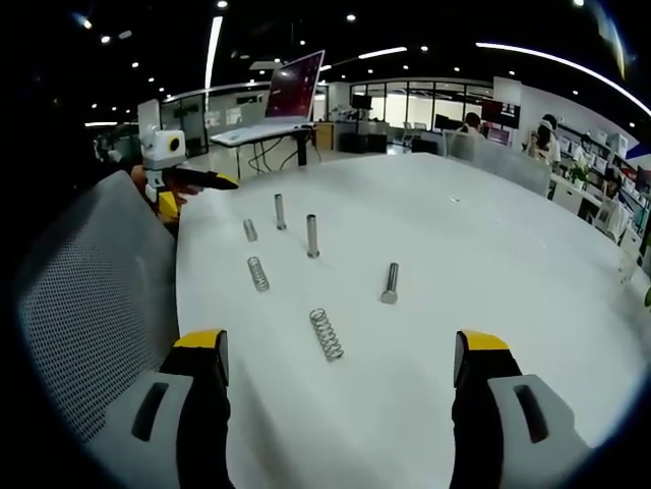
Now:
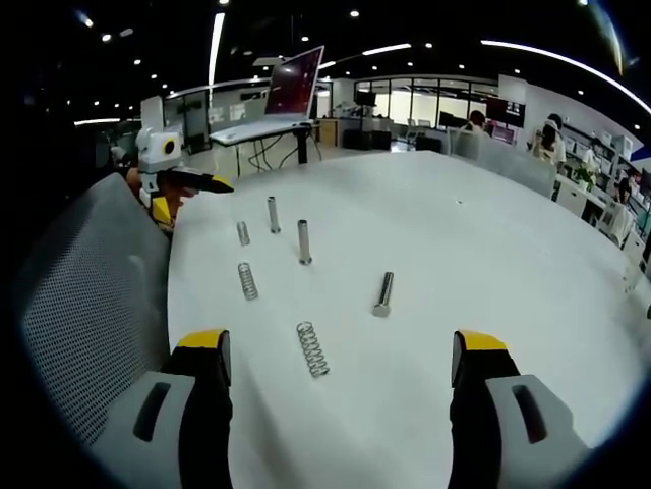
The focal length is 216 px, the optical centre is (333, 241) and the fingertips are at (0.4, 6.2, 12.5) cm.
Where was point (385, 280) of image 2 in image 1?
[390, 270]
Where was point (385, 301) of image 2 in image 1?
[392, 288]
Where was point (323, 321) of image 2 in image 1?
[335, 309]
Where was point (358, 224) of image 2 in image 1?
[361, 221]
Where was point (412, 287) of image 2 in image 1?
[416, 277]
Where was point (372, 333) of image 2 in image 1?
[381, 320]
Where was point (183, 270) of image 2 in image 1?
[190, 267]
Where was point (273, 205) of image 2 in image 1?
[279, 202]
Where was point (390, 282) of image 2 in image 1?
[395, 272]
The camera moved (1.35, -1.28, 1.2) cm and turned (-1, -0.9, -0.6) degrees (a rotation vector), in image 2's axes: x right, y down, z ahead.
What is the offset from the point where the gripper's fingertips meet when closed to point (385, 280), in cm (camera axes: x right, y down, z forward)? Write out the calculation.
Match in image 1: (390, 270)
Lens distortion: too large to triangulate
Depth ≈ 23.6 cm
Right of the camera ≈ 5.8 cm
Down from the camera ≈ 4.5 cm
Offset = (right, down, depth) − fingertips = (5.8, 4.5, 23.6) − (0.4, 6.2, 12.5) = (5.4, -1.7, 11.1) cm
Between the fingers? no
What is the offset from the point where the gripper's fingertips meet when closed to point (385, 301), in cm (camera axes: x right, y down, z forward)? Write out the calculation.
Match in image 1: (392, 288)
Lens distortion: small
Corrected for the turn = (392, 288) rotated by (1, 0.9, 0.6) degrees = (395, 285)
Parallax in y = 285 − 301 = -16 px
Pixels from centre = 285 − 241 = 44 px
Depth = (focal length × move down − pixels from centre × move ahead) ÷ parallax = (216 × (-1.28) − 44 × 1.2) ÷ (-16) = (-276.48 − 52.8) ÷ (-16) = -329.28 ÷ (-16) = 20.6 cm
Right of the camera ≈ 5.1 cm
Down from the camera ≈ 6.0 cm
Offset = (right, down, depth) − fingertips = (5.1, 6.0, 20.6) − (0.4, 6.2, 12.5) = (4.7, -0.2, 8.1) cm
Between the fingers? no
